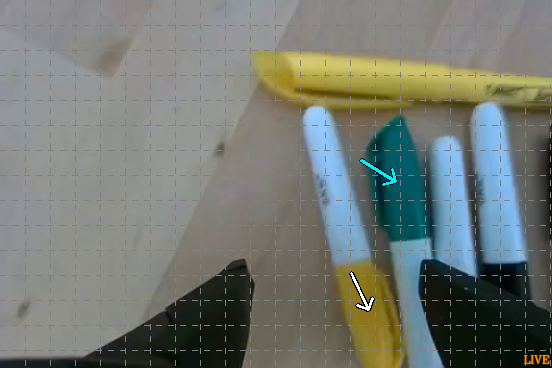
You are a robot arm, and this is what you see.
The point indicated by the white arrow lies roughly 1.8 centimeters from the fingertips.
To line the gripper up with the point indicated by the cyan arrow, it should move 2.0 centimeters right and 2.3 centimeters up.
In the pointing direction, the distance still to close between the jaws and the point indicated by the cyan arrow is 1.7 centimeters.
